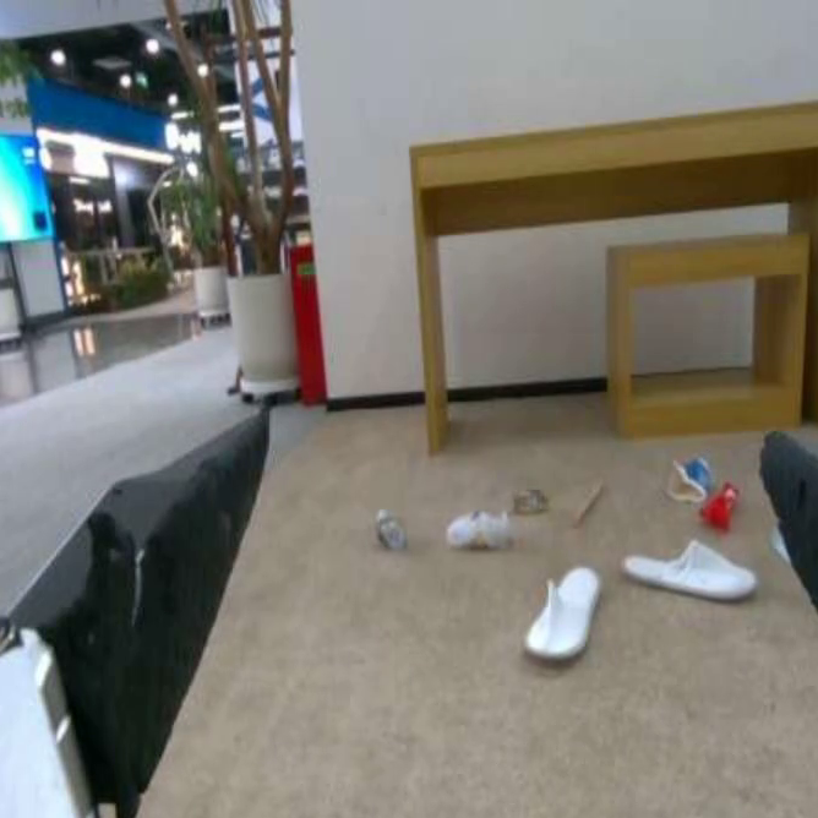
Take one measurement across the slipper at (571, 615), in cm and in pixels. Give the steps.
Actual size ≈ 8.8 cm
Opposite edges: (543, 608), (591, 620)
Size in the image = √((591 - 543)² + (620 - 608)²) = 49 px
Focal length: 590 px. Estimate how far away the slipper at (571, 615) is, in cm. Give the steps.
Distance = focal length · actual size / size in the image = 590 · 8.8 / 49 = 106.0 cm
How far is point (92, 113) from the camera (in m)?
7.067
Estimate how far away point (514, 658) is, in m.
1.053
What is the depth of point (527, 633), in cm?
110.6
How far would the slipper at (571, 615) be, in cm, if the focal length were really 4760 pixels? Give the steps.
Distance = focal length · actual size / size in the image = 4760 · 8.8 / 49 = 854.9 cm
